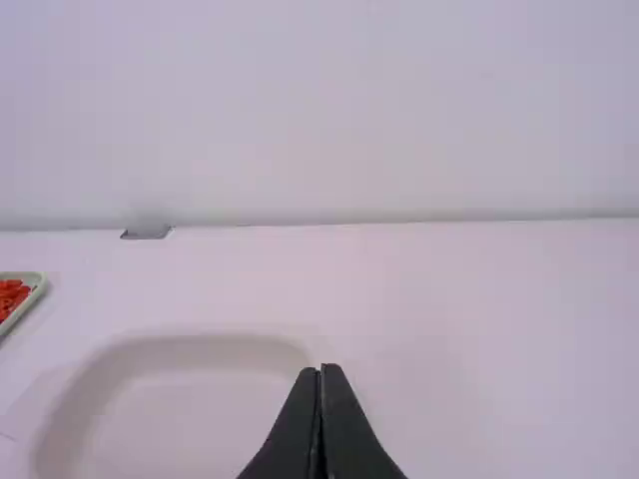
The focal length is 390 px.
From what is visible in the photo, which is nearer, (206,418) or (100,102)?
(206,418)

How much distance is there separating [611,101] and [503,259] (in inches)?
10.49

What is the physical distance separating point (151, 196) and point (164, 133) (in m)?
0.098

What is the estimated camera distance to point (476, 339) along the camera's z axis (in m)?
0.371

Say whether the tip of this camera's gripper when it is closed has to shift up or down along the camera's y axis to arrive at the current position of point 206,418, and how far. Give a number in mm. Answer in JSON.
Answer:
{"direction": "down", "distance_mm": 100}

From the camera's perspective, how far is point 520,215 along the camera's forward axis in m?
0.596

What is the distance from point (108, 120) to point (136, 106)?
45 mm

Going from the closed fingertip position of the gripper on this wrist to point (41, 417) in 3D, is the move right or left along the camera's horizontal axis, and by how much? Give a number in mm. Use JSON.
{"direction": "left", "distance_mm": 189}

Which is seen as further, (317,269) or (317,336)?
(317,269)

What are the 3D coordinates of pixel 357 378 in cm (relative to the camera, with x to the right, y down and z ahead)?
(3.2, 11.5, 33.5)

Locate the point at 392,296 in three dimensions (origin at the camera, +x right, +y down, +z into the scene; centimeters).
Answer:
(7.9, 5.8, 43.0)

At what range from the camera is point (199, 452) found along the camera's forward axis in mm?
277

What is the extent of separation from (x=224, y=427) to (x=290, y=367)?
67mm

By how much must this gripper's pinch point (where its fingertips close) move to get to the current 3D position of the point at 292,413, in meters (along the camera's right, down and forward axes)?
(-0.006, -0.005, -0.026)

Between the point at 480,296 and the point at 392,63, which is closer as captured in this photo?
the point at 480,296

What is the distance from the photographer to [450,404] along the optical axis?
1.019 ft

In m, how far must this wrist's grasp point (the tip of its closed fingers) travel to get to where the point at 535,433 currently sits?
0.272

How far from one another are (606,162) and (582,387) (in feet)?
1.274

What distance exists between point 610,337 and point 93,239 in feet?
2.081

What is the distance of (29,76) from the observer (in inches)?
19.40

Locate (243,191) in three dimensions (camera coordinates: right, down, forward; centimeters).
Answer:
(-11.3, -7.7, 57.1)

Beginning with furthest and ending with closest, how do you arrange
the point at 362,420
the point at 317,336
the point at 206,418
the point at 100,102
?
the point at 100,102 → the point at 317,336 → the point at 206,418 → the point at 362,420

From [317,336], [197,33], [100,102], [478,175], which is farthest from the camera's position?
[478,175]

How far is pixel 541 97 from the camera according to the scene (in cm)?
51.5

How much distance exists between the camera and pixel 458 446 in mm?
280

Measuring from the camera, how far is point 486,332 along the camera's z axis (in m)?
0.379

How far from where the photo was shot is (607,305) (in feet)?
1.348
